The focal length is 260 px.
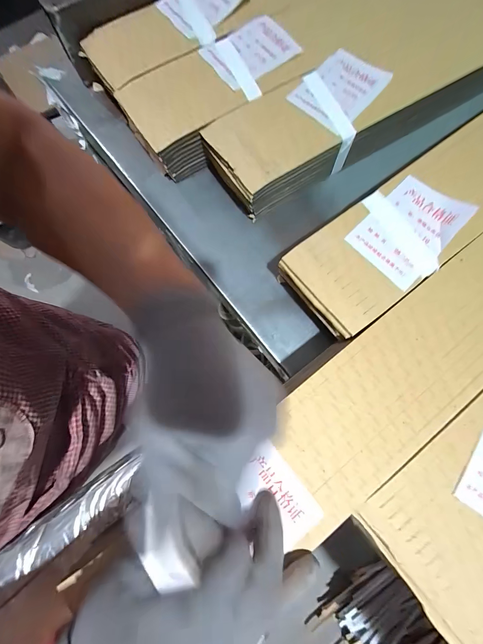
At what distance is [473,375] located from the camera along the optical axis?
234mm

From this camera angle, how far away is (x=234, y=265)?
1.060 ft

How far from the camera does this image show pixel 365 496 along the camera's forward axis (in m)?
0.212

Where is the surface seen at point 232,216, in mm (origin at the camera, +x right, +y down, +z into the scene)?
(-11, -135, 337)

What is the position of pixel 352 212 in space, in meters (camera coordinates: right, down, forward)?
(0.114, -0.111, 0.270)

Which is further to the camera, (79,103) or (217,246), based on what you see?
(79,103)

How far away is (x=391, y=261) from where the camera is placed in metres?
0.256

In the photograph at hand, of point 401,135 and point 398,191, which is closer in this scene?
point 398,191

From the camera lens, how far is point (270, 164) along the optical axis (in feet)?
0.918

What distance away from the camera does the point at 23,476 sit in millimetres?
211

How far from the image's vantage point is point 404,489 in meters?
0.213

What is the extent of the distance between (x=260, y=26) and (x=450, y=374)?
0.476 meters

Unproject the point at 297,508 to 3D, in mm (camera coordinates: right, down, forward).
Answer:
(44, 146, 207)

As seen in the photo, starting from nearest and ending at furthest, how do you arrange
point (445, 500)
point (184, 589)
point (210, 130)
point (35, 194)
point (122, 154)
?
point (184, 589), point (35, 194), point (445, 500), point (210, 130), point (122, 154)

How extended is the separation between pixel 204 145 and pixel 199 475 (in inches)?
13.48

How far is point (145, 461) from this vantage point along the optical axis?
12.7 cm

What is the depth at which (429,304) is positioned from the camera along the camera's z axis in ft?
0.816

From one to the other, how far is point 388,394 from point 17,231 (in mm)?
1432

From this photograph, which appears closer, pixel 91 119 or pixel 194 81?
pixel 194 81

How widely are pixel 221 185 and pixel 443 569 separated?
0.433 meters

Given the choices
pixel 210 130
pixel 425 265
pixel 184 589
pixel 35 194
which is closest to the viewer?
pixel 184 589

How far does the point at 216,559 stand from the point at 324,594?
1192 millimetres

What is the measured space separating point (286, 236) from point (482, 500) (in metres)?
0.315
